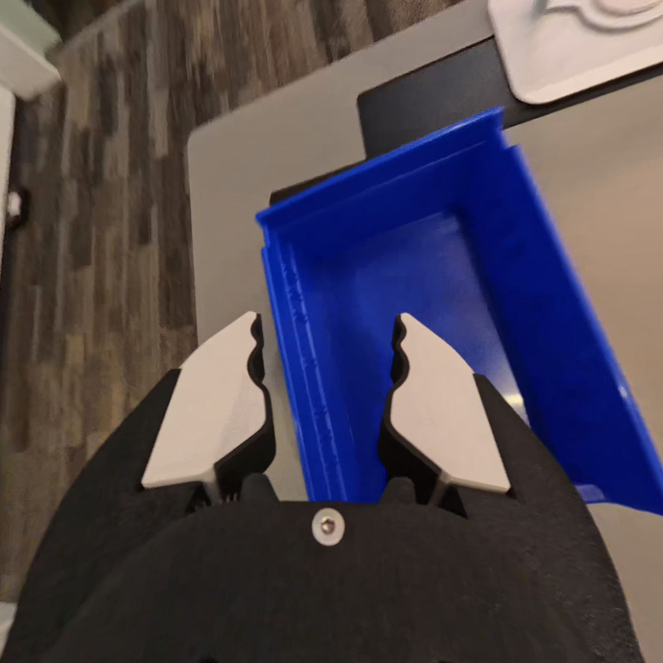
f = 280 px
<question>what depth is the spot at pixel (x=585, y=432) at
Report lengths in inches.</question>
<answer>7.9in.</answer>
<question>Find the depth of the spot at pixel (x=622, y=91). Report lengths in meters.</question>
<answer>0.269m.</answer>
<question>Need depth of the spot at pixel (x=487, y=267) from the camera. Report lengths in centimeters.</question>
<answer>28.4cm.</answer>
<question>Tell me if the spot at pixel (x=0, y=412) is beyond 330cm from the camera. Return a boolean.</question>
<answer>False</answer>
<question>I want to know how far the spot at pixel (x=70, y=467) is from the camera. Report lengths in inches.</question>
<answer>56.7in.</answer>
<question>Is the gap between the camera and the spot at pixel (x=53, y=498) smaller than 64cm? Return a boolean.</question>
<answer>False</answer>
